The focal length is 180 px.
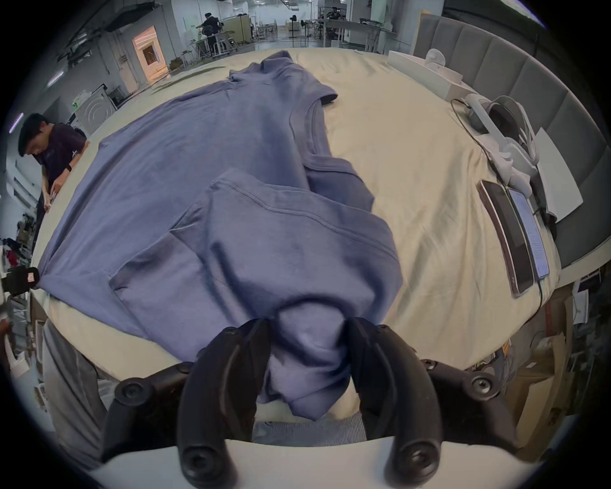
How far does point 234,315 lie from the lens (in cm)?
12.5

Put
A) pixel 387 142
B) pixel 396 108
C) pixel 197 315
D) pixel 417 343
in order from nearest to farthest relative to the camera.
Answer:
pixel 417 343 → pixel 197 315 → pixel 387 142 → pixel 396 108

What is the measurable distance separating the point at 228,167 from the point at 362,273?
162 millimetres

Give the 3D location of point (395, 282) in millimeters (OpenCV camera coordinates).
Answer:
(66, 28, 121)

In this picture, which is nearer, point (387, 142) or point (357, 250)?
point (357, 250)

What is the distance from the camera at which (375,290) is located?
120 mm

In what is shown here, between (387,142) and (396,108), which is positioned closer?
(387,142)

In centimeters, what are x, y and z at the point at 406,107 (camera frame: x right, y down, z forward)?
(18.4, -25.0, 23.3)

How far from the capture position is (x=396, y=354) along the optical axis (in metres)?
0.061

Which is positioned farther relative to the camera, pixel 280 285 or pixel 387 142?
pixel 387 142

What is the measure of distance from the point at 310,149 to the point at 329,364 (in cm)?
19.0

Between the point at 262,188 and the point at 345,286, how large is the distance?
0.103m

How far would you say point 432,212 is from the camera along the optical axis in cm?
14.6

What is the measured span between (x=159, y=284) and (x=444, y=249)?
0.264 meters

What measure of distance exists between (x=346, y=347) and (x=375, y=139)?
0.217 meters

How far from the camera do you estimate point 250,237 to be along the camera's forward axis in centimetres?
13.2

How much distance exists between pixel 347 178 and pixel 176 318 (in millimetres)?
202

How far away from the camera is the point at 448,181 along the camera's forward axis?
16.3cm

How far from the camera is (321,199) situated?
143 millimetres

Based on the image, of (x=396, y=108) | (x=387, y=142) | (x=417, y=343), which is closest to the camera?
(x=417, y=343)

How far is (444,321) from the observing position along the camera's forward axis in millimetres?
109

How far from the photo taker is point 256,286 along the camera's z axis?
0.385 feet

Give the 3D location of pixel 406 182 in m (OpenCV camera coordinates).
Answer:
(0.102, -0.063, 0.159)
